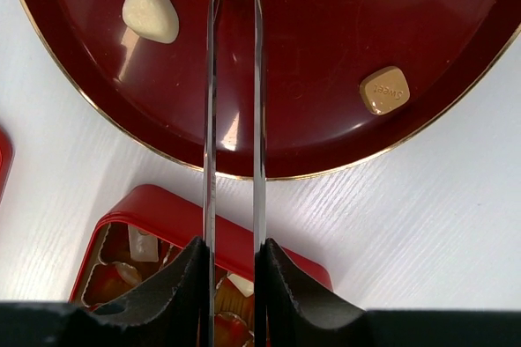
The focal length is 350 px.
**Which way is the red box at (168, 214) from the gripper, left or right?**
left

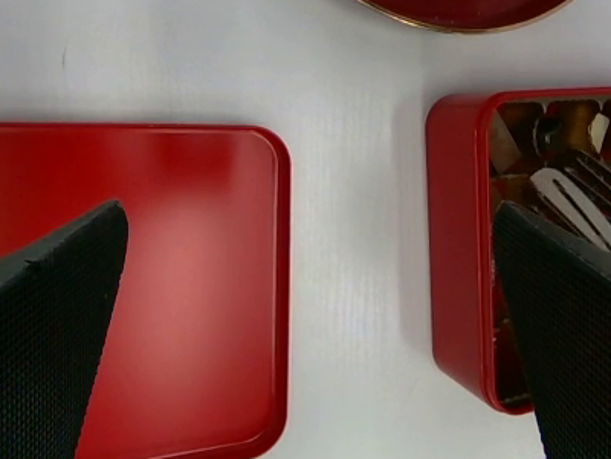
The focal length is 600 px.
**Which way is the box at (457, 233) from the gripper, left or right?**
right

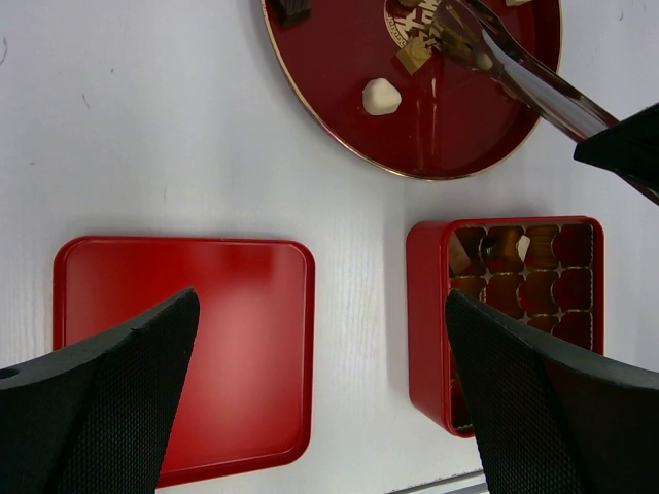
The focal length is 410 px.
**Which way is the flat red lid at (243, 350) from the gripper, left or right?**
left

